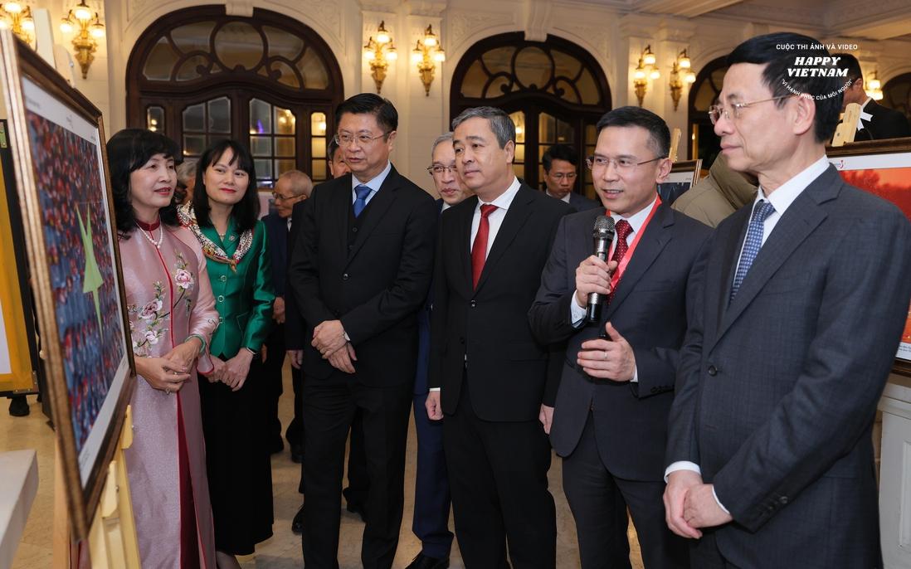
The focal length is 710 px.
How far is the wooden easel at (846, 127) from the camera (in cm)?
274.4
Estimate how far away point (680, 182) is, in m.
4.410
